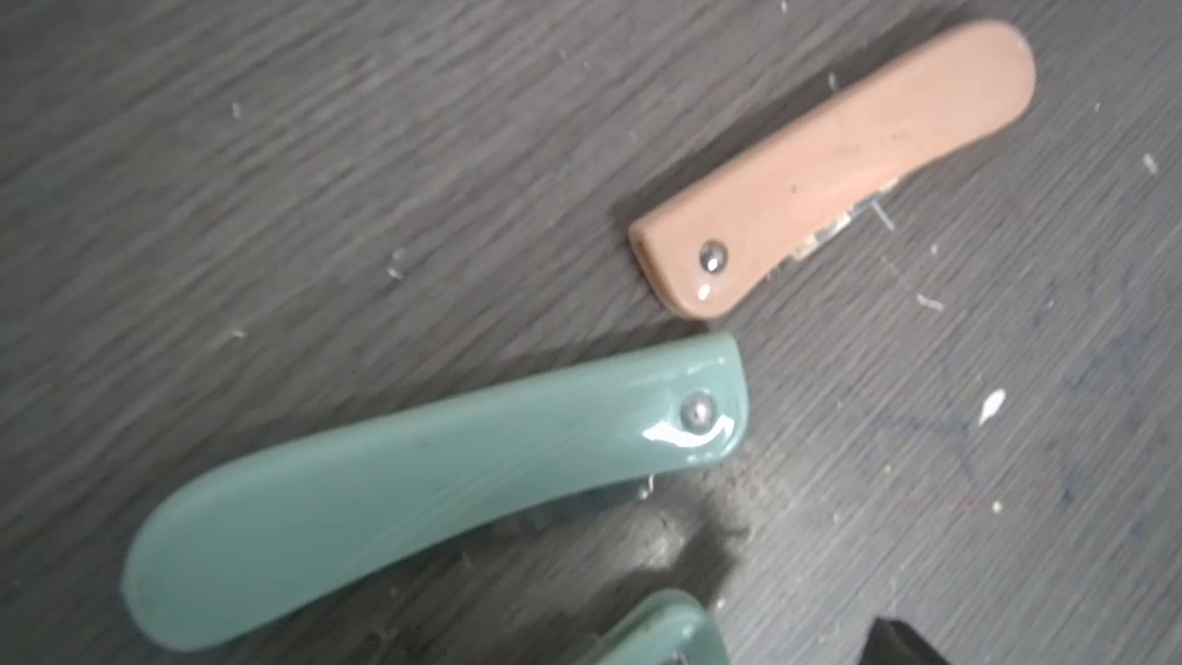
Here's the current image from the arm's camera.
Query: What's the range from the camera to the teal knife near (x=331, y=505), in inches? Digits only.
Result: 3.4
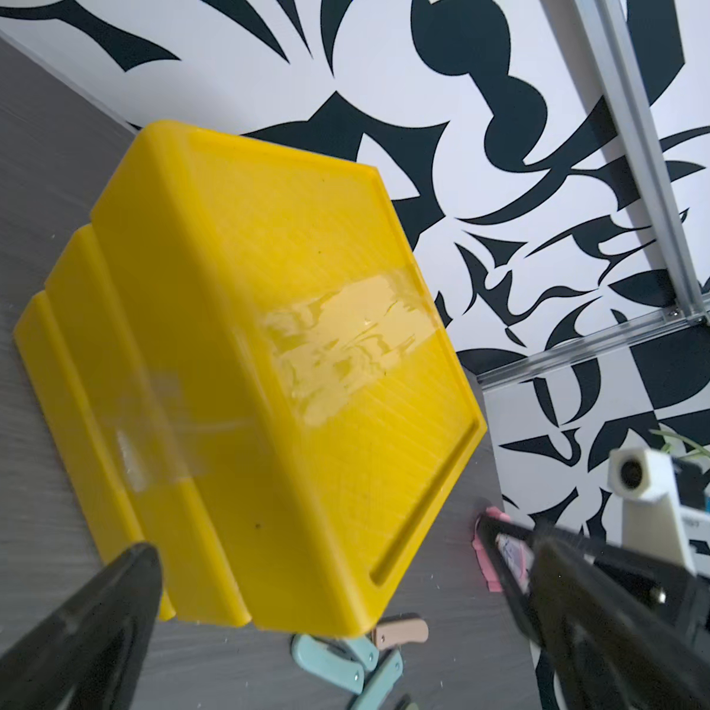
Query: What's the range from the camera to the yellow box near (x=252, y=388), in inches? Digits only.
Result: 5.8
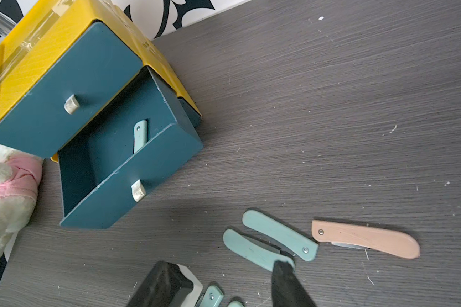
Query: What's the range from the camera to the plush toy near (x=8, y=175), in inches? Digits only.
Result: 19.8
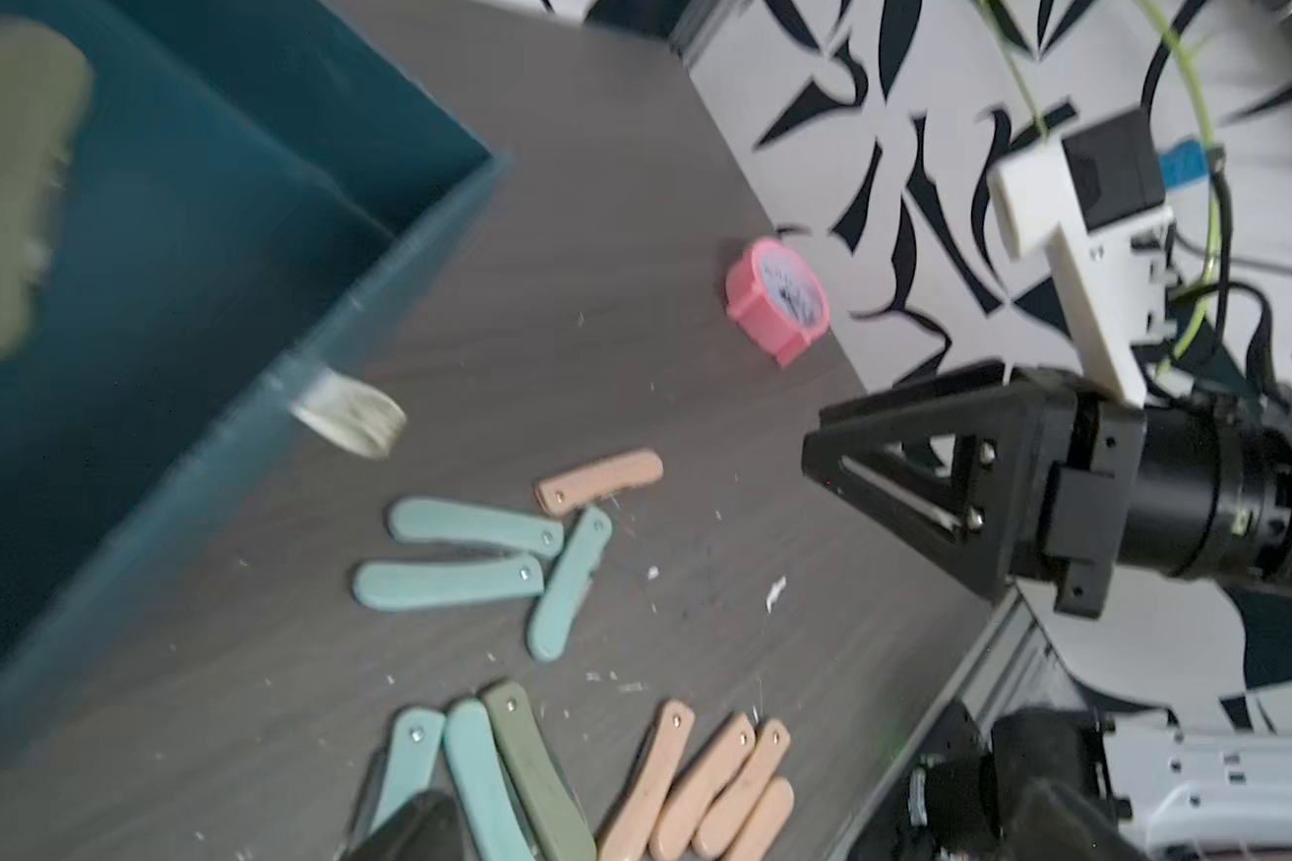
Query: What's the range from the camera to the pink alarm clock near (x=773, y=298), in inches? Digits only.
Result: 24.9
